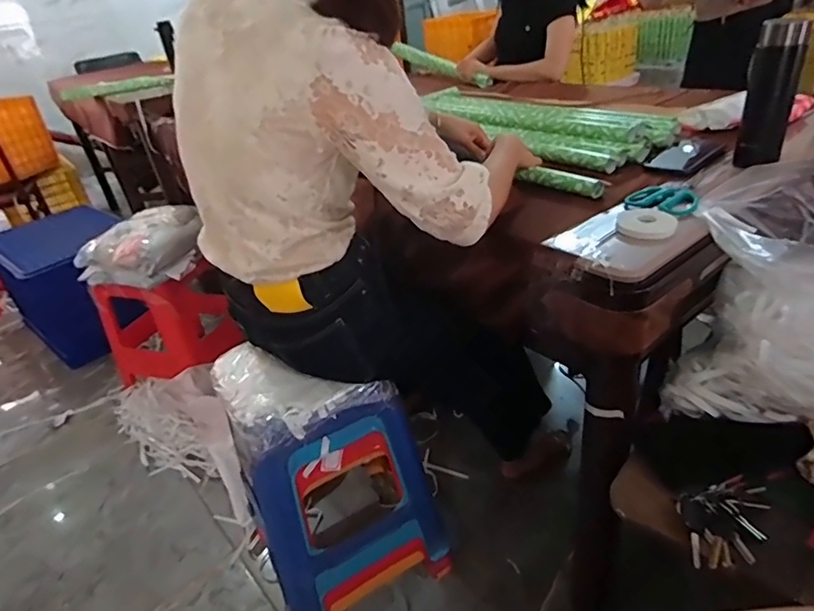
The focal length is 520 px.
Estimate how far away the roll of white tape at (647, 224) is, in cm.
70.4
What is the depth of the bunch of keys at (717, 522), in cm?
61.7
